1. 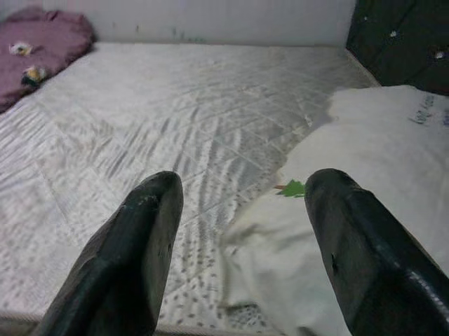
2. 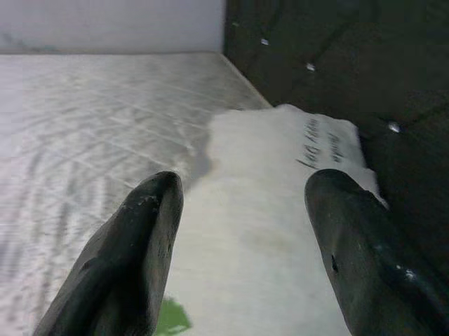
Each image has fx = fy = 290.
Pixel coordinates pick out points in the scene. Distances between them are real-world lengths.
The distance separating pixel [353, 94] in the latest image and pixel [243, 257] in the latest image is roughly 44.5 centimeters.
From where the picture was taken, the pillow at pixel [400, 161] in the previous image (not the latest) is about 41.0 centimeters away.
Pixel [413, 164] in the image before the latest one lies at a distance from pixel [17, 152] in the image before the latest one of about 83.2 centimeters.
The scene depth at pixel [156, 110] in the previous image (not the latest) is 87.0 centimeters.
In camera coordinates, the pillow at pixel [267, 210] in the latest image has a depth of 33.1 centimeters.
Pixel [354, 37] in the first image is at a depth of 125.0 centimeters.
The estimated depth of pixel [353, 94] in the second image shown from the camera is 58.0 centimeters.
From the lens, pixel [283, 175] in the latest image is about 37.6 centimeters away.
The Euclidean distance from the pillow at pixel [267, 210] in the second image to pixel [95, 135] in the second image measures 54.9 centimeters.
